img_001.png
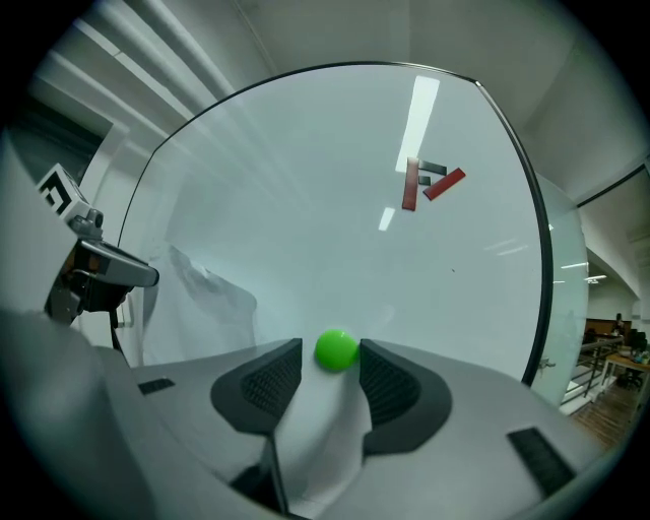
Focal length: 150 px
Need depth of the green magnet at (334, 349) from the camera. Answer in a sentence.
The camera is separated from the green magnet at (334, 349) by 10.0 centimeters.

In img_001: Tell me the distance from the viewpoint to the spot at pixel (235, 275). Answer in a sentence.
The distance between the lens and the spot at pixel (235, 275) is 13.5 centimeters.

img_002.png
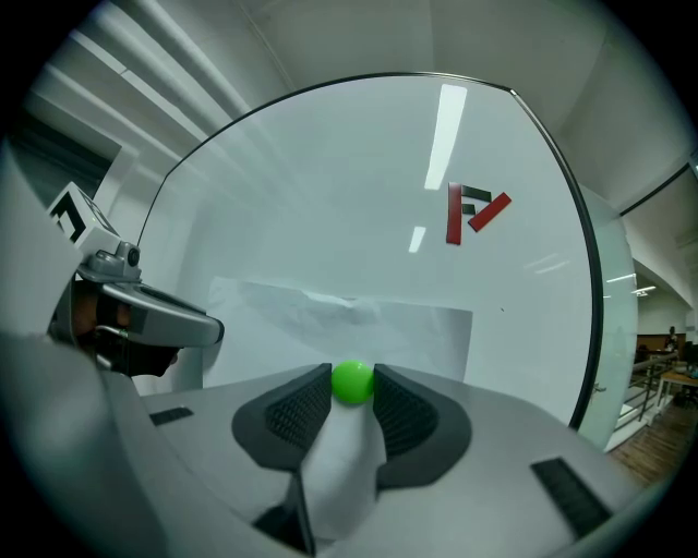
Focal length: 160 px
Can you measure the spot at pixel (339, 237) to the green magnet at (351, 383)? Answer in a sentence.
The green magnet at (351, 383) lies at a distance from the spot at pixel (339, 237) of about 10.9 centimeters.

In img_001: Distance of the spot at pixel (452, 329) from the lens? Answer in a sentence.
The spot at pixel (452, 329) is at a depth of 8.8 centimeters.

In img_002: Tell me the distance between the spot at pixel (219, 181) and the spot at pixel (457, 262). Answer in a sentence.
In the real scene, the spot at pixel (219, 181) and the spot at pixel (457, 262) are separated by 34.6 centimeters, point to point.

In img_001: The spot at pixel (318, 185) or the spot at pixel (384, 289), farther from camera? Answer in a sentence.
Looking at the spot at pixel (318, 185) and the spot at pixel (384, 289), the one further back is the spot at pixel (318, 185).

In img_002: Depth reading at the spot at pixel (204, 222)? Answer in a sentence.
The distance between the camera and the spot at pixel (204, 222) comes out to 19.2 centimeters.

